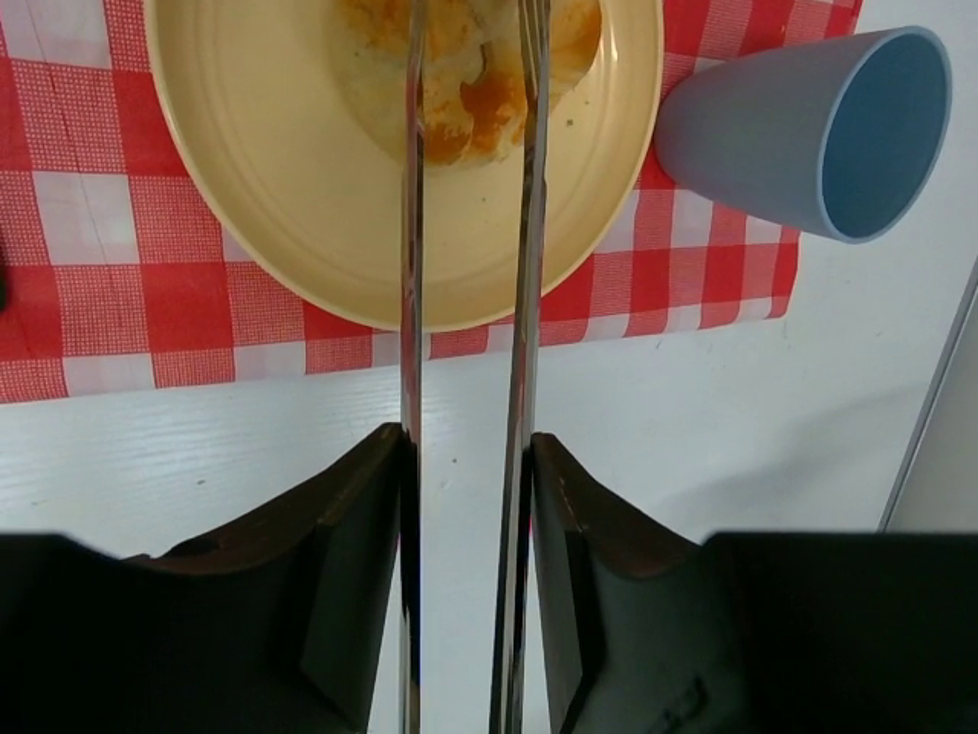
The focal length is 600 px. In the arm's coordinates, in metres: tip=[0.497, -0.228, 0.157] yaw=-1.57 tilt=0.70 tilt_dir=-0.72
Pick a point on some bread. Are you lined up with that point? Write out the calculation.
Bread: at (466, 92)
Spot straight below the gripper: (333, 317)
Error right in the image: about 0.051 m
Error up in the image: about 0.086 m
Image right, in the arm's axes = (cos(yaw), sin(yaw)) = (cos(-1.57), sin(-1.57)) = (0.001, -1.000)
Image up, in the arm's axes = (-sin(yaw), cos(yaw)) = (1.000, 0.001)
Move = error right * image right + error up * image up = 0.051 * (0.001, -1.000) + 0.086 * (1.000, 0.001) = (0.086, -0.051) m
Goal = tip + move = (0.497, -0.228) + (0.086, -0.051) = (0.583, -0.279) m
Length of the move = sqrt(0.086^2 + (-0.051)^2) = 0.100 m
Lined up (within 0.02 m)? 0.100 >= 0.02, so no
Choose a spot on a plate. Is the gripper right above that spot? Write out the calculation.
Plate: at (306, 230)
Spot straight below the gripper: (333, 317)
Error right in the image: about -0.009 m
Error up in the image: about 0.037 m
Image right, in the arm's axes = (cos(yaw), sin(yaw)) = (cos(-1.57), sin(-1.57)) = (0.001, -1.000)
Image up, in the arm's axes = (-sin(yaw), cos(yaw)) = (1.000, 0.001)
Move = error right * image right + error up * image up = -0.009 * (0.001, -1.000) + 0.037 * (1.000, 0.001) = (0.037, 0.009) m
Goal = tip + move = (0.497, -0.228) + (0.037, 0.009) = (0.534, -0.219) m
Length of the move = sqrt(0.037^2 + 0.009^2) = 0.038 m
Lined up (within 0.02 m)? 0.038 >= 0.02, so no
